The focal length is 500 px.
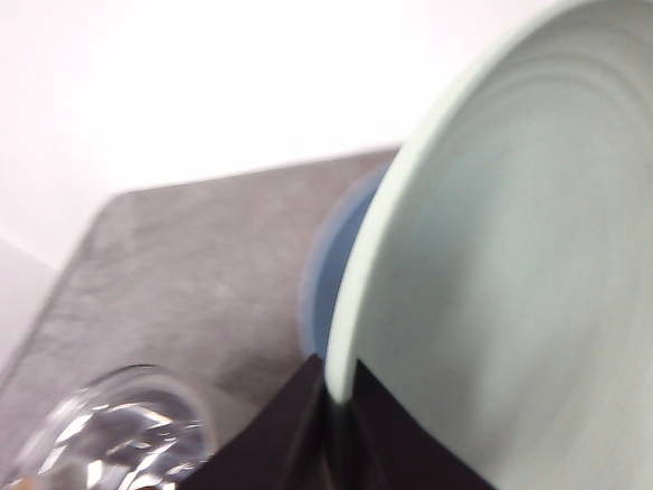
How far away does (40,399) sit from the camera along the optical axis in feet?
2.37

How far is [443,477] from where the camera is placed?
0.07 meters

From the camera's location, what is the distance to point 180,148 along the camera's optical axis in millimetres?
784

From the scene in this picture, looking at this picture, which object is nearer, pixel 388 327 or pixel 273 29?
pixel 388 327

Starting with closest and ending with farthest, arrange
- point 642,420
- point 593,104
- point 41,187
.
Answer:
point 593,104 < point 642,420 < point 41,187

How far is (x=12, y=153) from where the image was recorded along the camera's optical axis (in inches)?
38.31

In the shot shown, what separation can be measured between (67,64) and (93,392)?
1.581ft

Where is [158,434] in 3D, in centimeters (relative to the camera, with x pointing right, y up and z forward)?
(-14.1, -15.9, 42.7)

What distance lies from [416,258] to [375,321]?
0.02 metres

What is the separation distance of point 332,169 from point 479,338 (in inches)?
20.34

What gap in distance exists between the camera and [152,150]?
81.4 centimetres

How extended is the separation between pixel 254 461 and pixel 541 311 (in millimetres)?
137

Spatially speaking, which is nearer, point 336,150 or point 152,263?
point 336,150

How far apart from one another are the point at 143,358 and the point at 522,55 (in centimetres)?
62.7

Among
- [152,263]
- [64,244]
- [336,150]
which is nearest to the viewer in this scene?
[336,150]

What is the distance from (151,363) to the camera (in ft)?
2.10

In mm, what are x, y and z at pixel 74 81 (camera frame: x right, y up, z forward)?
(-355, 231, 721)

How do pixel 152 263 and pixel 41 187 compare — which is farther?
pixel 41 187

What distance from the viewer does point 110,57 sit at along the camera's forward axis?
2.154 ft

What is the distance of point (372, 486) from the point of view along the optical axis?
0.237 feet

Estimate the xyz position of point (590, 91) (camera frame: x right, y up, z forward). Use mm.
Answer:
(78, 46, 151)

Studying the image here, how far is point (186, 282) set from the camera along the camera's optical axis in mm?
695

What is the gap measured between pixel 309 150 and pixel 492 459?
56.8 cm
